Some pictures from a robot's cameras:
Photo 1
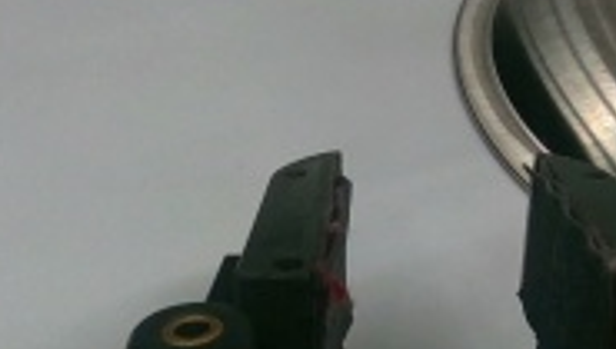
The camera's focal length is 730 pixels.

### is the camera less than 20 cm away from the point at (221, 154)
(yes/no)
yes

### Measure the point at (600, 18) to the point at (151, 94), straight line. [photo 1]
roughly 11.4 cm

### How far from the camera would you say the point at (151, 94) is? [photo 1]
roughly 17.2 cm

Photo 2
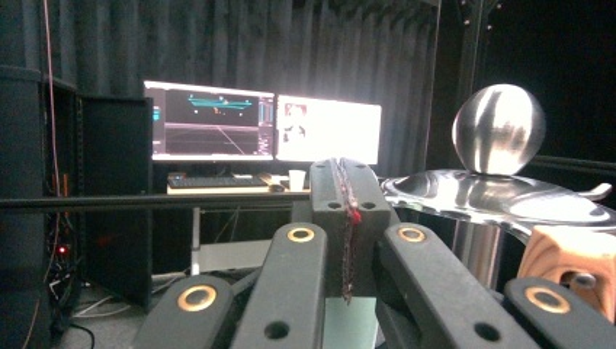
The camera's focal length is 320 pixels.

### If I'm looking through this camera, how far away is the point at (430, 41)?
roughly 236.9 cm

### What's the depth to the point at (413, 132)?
roughly 242.1 cm

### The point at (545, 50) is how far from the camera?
roughly 117.5 cm

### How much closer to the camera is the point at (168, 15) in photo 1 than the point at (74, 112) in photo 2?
139.5 cm

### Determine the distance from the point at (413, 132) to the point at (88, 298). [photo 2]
roughly 235.0 cm

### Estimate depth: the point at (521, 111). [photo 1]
roughly 16.1 cm

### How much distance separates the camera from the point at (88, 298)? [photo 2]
roughly 171.2 cm

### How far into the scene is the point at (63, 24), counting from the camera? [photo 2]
roughly 147.2 cm

